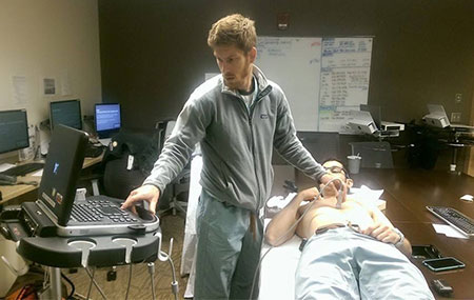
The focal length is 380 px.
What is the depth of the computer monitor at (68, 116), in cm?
344.1
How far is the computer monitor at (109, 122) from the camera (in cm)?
401.2
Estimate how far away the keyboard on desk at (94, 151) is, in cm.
338.0
